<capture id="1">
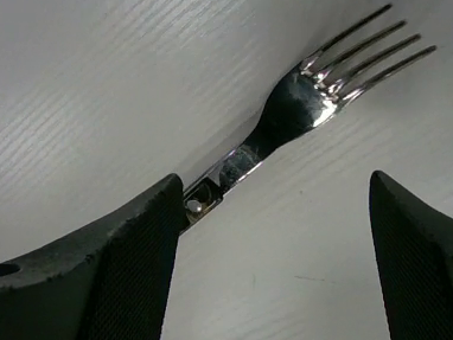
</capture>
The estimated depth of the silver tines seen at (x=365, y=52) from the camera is 16.5 cm.
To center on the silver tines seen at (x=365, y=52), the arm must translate right.
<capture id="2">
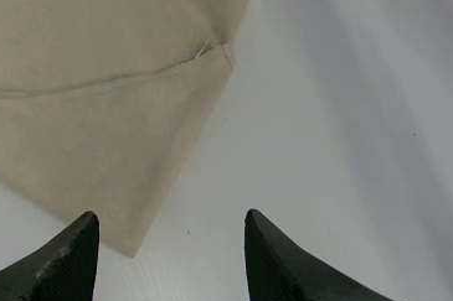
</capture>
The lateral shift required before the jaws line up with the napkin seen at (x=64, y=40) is 9.5 cm to the left.
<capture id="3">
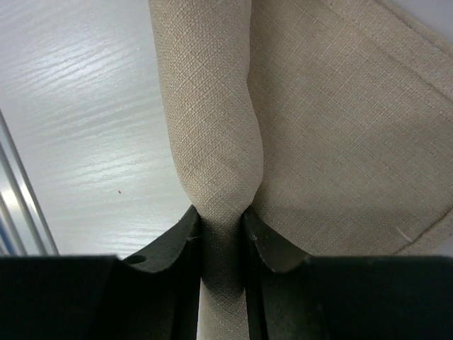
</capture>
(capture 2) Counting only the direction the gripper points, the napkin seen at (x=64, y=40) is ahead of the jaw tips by 28.0 cm.
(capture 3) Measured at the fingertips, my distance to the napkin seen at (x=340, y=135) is 7.0 cm.
